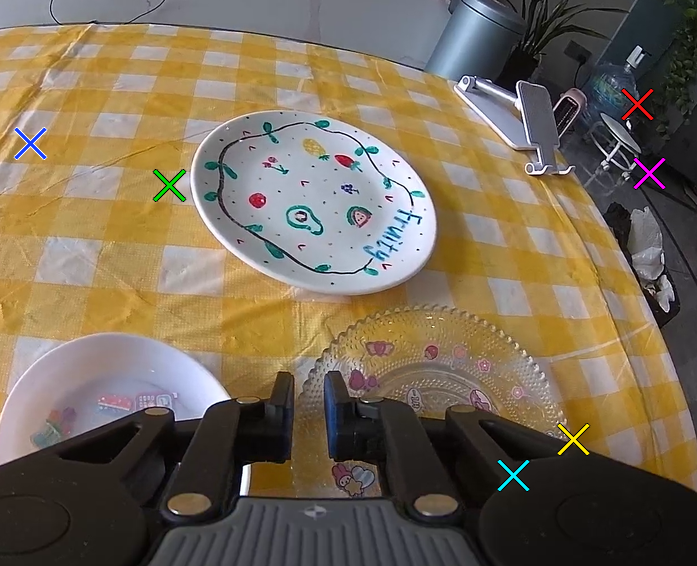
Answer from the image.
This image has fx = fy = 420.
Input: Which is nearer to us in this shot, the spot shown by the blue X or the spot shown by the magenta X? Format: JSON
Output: {"result": "spot shown by the blue X"}
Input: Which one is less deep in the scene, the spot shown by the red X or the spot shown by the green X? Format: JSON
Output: {"result": "spot shown by the green X"}
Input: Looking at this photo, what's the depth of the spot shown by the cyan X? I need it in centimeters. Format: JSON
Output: {"result_cm": 6.6}
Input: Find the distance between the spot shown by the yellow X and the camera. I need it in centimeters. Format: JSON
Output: {"result_cm": 20.8}
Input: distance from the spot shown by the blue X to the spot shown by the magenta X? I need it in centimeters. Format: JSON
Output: {"result_cm": 274.8}
